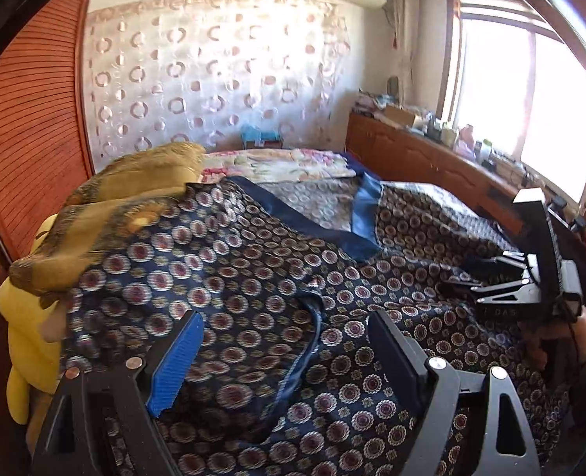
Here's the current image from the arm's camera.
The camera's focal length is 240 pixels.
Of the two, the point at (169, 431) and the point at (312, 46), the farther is the point at (312, 46).
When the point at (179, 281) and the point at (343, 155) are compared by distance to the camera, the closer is the point at (179, 281).
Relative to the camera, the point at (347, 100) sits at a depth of 191.0 cm.
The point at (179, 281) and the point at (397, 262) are 21.2 cm apart.
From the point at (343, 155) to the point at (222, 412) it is 154.9 cm.
